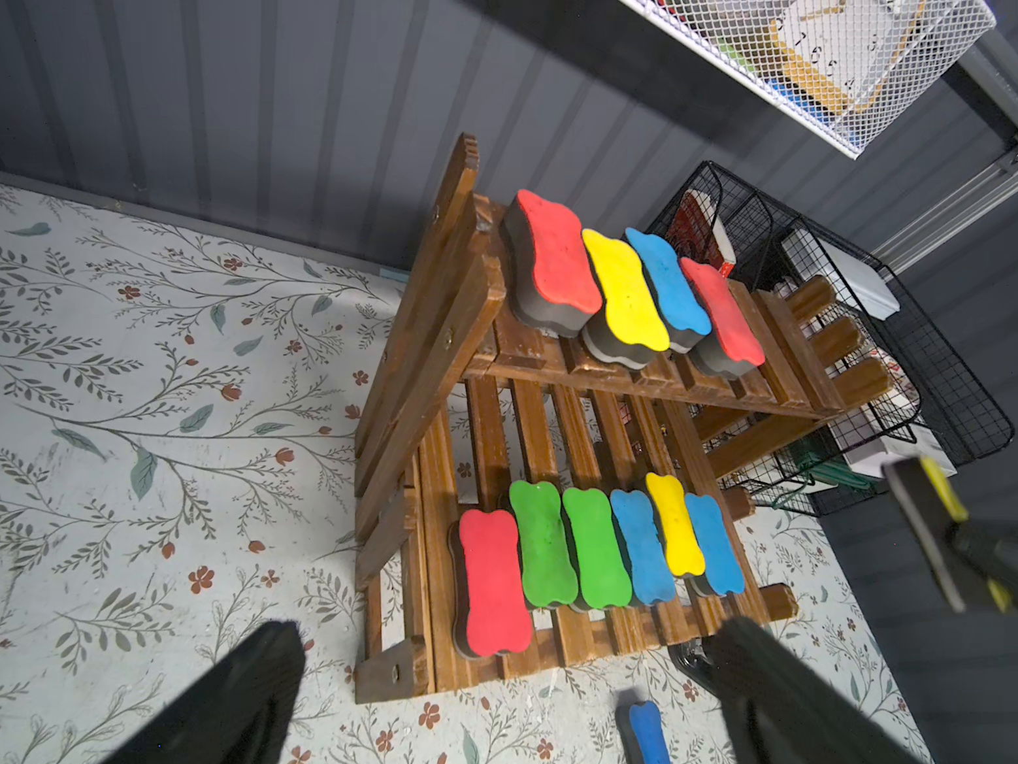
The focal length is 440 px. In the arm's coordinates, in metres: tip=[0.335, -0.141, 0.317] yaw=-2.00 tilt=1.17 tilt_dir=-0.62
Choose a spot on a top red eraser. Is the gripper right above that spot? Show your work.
Top red eraser: at (739, 341)
Where the gripper would land: (330, 720)
Offset right in the picture ≈ 0.143 m
Offset up in the picture ≈ 0.146 m
Picture right, in the arm's axes = (cos(yaw), sin(yaw)) = (cos(-2.00), sin(-2.00)) = (-0.416, -0.909)
Picture up, in the arm's axes = (-sin(yaw), cos(yaw)) = (0.909, -0.416)
Move = offset right · picture right + offset up · picture up = 0.143 · (-0.416, -0.909) + 0.146 · (0.909, -0.416) = (0.073, -0.191) m
New position = tip + move = (0.335, -0.141) + (0.073, -0.191) = (0.408, -0.332) m
Length of the move = √(0.073² + (-0.191)²) = 0.204 m
Lined up (within 0.02 m)? 0.204 ≥ 0.02, so no
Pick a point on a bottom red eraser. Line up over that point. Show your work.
Bottom red eraser: at (499, 619)
Where the gripper would land: (330, 720)
Offset right in the picture ≈ 0.055 m
Offset up in the picture ≈ 0.033 m
Picture right, in the arm's axes = (cos(yaw), sin(yaw)) = (cos(-2.00), sin(-2.00)) = (-0.416, -0.909)
Picture up, in the arm's axes = (-sin(yaw), cos(yaw)) = (0.909, -0.416)
Move = offset right · picture right + offset up · picture up = 0.055 · (-0.416, -0.909) + 0.033 · (0.909, -0.416) = (0.007, -0.064) m
New position = tip + move = (0.335, -0.141) + (0.007, -0.064) = (0.342, -0.205) m
Length of the move = √(0.007² + (-0.064)²) = 0.064 m
Already lined up (within 0.02 m)? 0.064 ≥ 0.02, so no
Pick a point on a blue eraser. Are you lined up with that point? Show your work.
Blue eraser: at (630, 504)
Where the gripper would land: (330, 720)
Offset right in the picture ≈ 0.155 m
Offset up in the picture ≈ 0.111 m
Picture right, in the arm's axes = (cos(yaw), sin(yaw)) = (cos(-2.00), sin(-2.00)) = (-0.416, -0.909)
Picture up, in the arm's axes = (-sin(yaw), cos(yaw)) = (0.909, -0.416)
Move = offset right · picture right + offset up · picture up = 0.155 · (-0.416, -0.909) + 0.111 · (0.909, -0.416) = (0.036, -0.187) m
New position = tip + move = (0.335, -0.141) + (0.036, -0.187) = (0.371, -0.328) m
Length of the move = √(0.036² + (-0.187)²) = 0.190 m
Lined up (within 0.02 m)? 0.190 ≥ 0.02, so no
